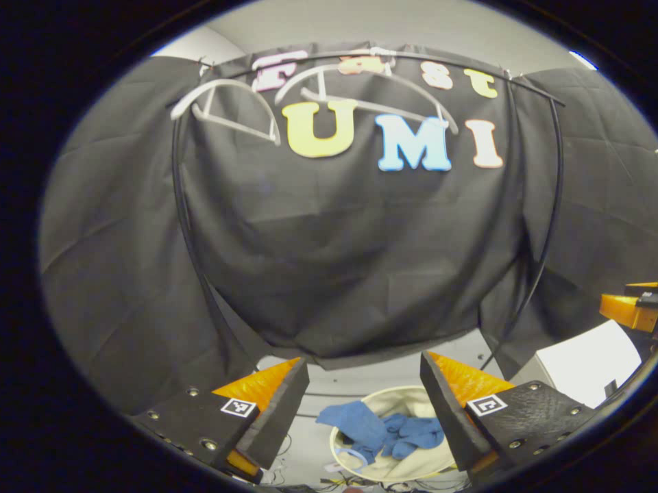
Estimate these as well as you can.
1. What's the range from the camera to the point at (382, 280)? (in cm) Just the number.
97
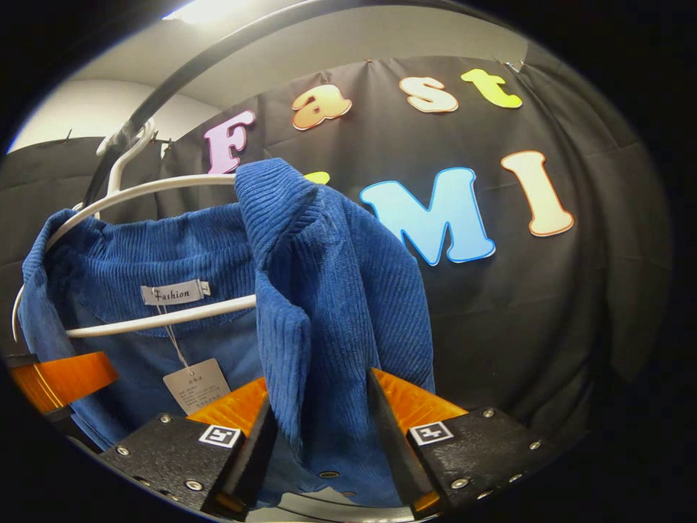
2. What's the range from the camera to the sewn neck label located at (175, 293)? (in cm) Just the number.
12
